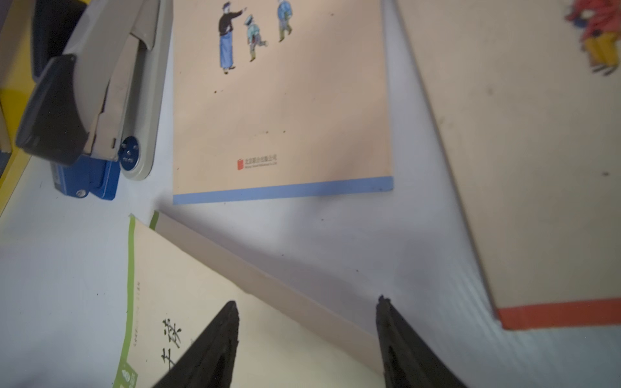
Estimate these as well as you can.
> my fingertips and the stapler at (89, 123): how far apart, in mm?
187 mm
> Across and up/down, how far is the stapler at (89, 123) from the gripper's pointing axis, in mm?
152 mm to the left and 59 mm up
